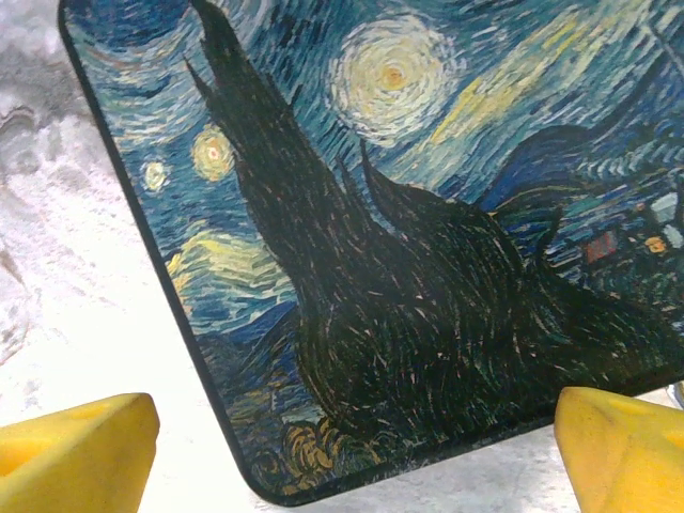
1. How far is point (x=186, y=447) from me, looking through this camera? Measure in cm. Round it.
23 cm
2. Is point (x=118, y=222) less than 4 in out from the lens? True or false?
False
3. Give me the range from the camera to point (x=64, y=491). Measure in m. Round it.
0.07 m
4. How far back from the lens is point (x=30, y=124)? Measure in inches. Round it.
10 in
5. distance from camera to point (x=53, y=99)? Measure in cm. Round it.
25 cm
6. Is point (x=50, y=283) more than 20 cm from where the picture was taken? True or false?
True
